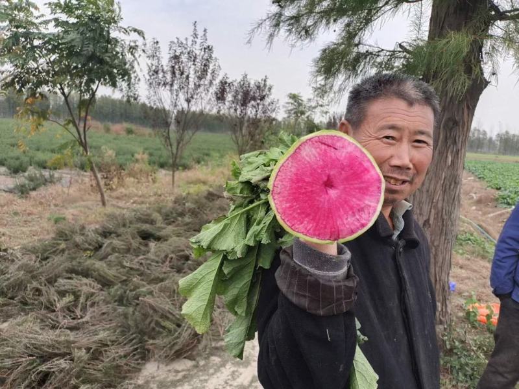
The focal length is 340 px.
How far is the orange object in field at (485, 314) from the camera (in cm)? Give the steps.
Edge pixels: (468, 307), (499, 307)
True size ≈ 36.2 cm
Apparent size = 499 - 468 = 31 px
Distance from the camera = focal length · true size / apparent size = 340 · 36.2 / 31 = 397.0 cm
